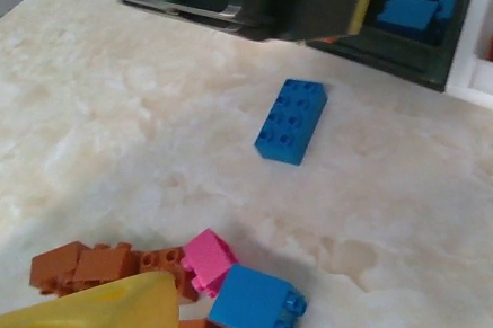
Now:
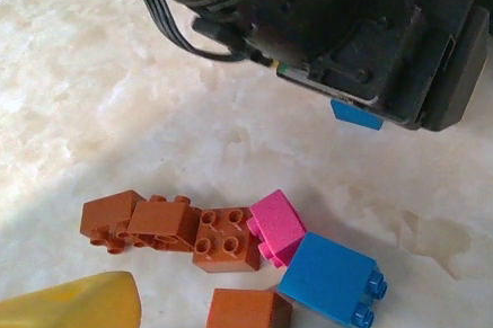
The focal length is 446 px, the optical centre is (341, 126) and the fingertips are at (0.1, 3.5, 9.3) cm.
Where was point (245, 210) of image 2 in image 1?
[180, 249]
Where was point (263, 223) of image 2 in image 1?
[195, 260]
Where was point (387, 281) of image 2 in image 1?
[306, 300]
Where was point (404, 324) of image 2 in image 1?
out of view
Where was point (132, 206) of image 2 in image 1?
[78, 256]
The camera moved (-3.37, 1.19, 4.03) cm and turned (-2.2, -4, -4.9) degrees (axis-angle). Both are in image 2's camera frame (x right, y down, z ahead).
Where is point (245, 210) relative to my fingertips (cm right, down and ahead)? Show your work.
In image 1: (180, 249)
Lens distortion: small
With the camera's turn undone = (180, 249) rotated by (2.2, 4, 4.9) degrees = (207, 216)
Shift in x = 207 - 245 = -38 px
Pixels from centre = 207 - 341 = -134 px
Depth = (focal length × move right - pixels from centre × move ahead) / shift = (446 × (-3.37) - (-134) × 4.03) / (-38) = (-1503.02 - (-540.02)) / (-38) = -963 / (-38) = 25.3 cm
Right of the camera = (x - centre x) × depth / focal length = (245 - 341) × 25.3 / 446 = -5.4 cm
Down from the camera = (y - centre y) × depth / focal length = (210 - 126) × 25.3 / 446 = 4.8 cm
From the fingertips = (right, down, depth) - fingertips = (-5.4, 4.8, 25.3) - (0.1, 3.5, 9.3) = (-5.5, 1.3, 16.0) cm
Between the fingers? no
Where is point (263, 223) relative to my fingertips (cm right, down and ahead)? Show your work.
In image 1: (195, 260)
Lens distortion: small
With the camera's turn undone = (195, 260) rotated by (2.2, 4, 4.9) degrees = (220, 228)
Shift in x = 220 - 263 = -43 px
Pixels from centre = 220 - 341 = -121 px
Depth = (focal length × move right - pixels from centre × move ahead) / shift = (446 × (-3.37) - (-121) × 4.03) / (-43) = (-1503.02 - (-487.63)) / (-43) = -1015.39 / (-43) = 23.6 cm
Right of the camera = (x - centre x) × depth / focal length = (263 - 341) × 23.6 / 446 = -4.1 cm
Down from the camera = (y - centre y) × depth / focal length = (223 - 126) × 23.6 / 446 = 5.1 cm
From the fingertips = (right, down, depth) - fingertips = (-4.1, 5.1, 23.6) - (0.1, 3.5, 9.3) = (-4.2, 1.6, 14.3) cm
Between the fingers? no
